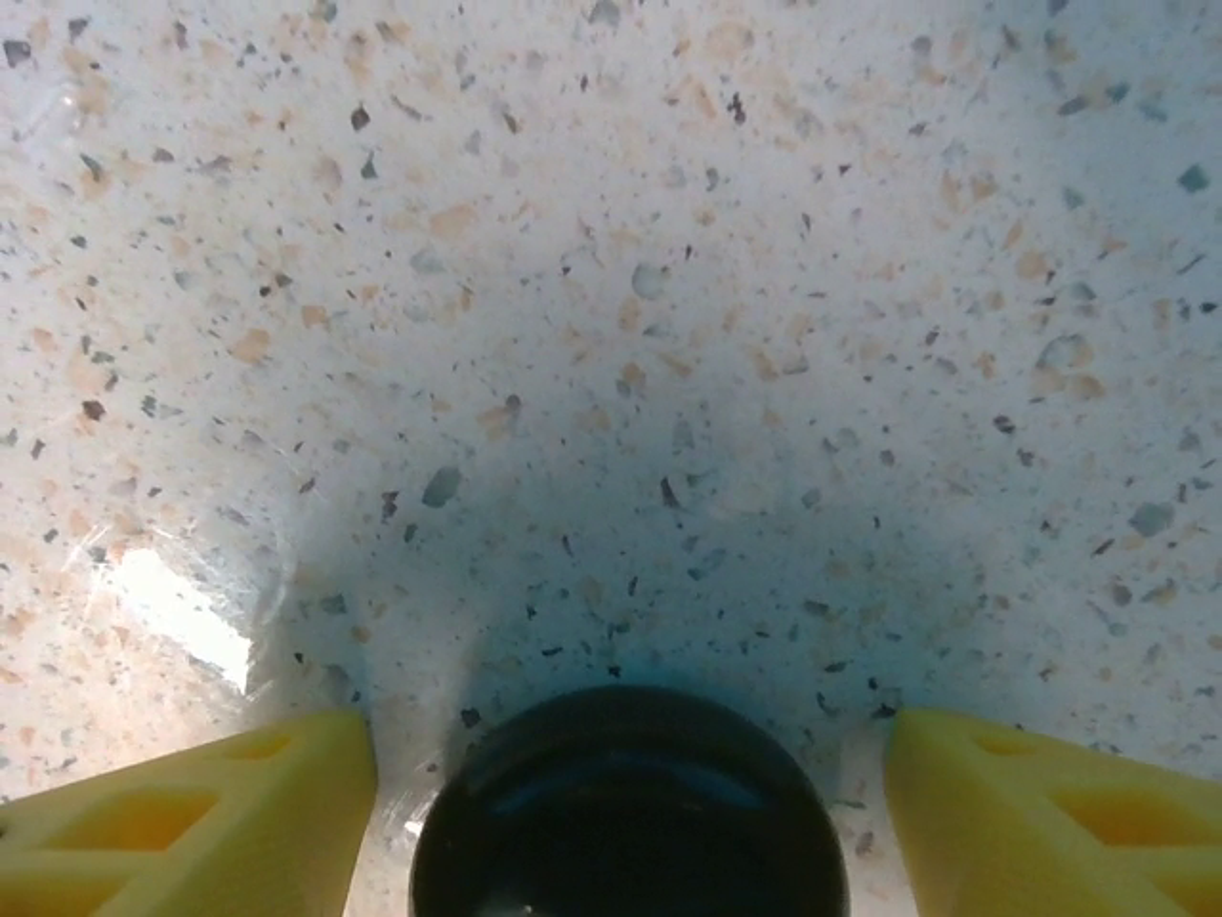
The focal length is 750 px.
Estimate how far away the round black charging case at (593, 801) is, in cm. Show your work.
Real size ≈ 4.2 cm
Endpoints: (436, 801), (820, 801)
Size in the image = 820 - 436 = 384 px
Distance from the camera = focal length · real size / size in the image = 750 · 4.2 / 384 = 8.2 cm
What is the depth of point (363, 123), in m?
0.081
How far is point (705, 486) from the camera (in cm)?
8.8
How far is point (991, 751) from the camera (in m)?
0.077
